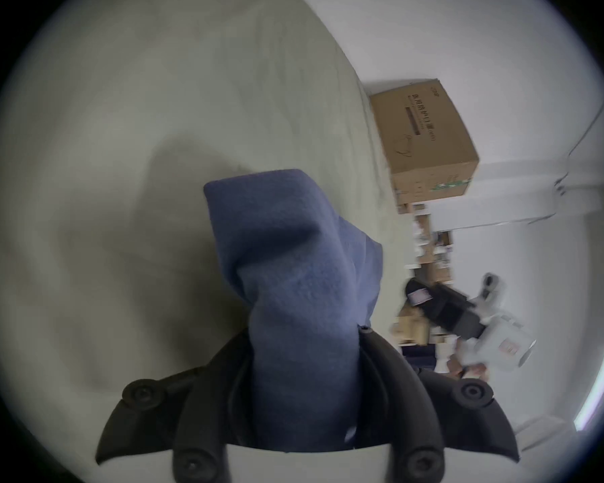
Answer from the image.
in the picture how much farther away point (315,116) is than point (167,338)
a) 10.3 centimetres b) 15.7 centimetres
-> b
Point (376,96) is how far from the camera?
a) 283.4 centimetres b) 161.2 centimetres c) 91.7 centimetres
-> c
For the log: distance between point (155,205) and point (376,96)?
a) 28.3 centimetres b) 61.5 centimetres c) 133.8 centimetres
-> c
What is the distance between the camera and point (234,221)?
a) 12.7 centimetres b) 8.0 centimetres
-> b
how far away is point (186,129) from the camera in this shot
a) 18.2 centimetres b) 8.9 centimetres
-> b
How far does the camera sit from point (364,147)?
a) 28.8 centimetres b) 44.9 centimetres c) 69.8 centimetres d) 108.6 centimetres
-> b
